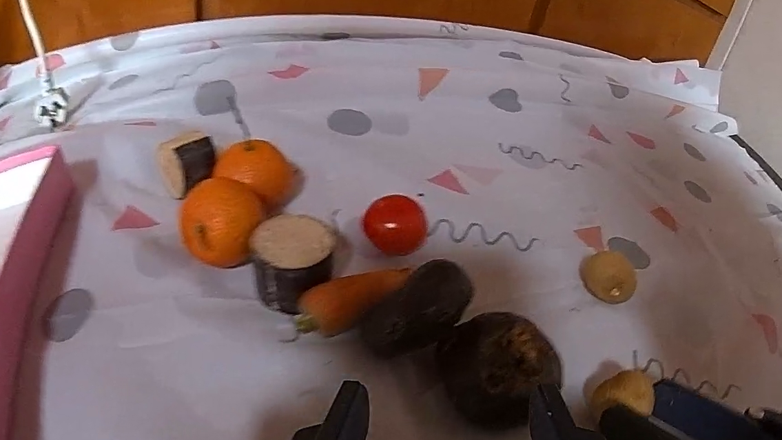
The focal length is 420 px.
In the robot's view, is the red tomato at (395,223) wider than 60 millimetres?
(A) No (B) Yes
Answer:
(A)
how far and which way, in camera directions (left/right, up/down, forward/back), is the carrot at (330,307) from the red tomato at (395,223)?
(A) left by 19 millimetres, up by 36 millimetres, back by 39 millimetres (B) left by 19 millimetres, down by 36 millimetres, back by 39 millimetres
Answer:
(B)
